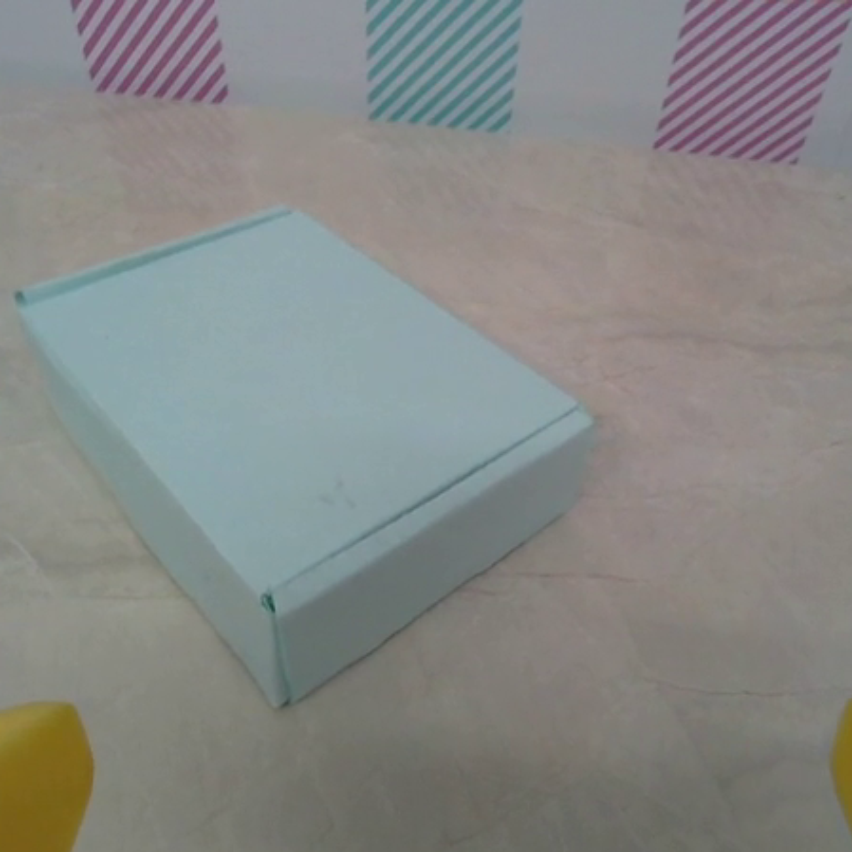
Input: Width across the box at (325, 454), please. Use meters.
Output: Around 0.109 m across.
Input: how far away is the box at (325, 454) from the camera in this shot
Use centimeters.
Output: 18.8 cm.
